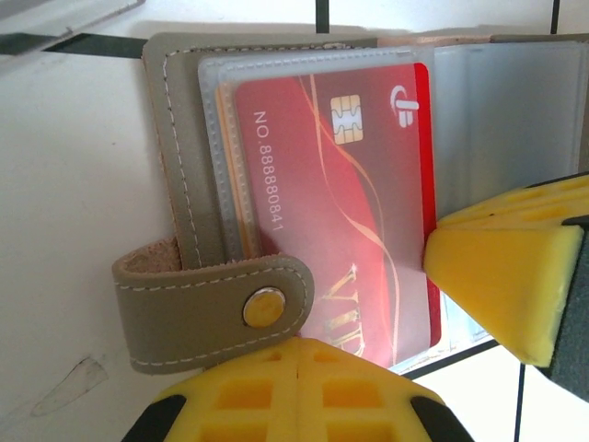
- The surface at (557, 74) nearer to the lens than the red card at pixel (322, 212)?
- nope
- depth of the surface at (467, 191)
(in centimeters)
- 11.0 cm
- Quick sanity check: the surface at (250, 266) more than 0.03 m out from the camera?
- yep
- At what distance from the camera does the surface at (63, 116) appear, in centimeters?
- 7.0 cm
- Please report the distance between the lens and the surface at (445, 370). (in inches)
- 5.3 in
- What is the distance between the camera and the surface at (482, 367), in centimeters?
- 14.4 cm
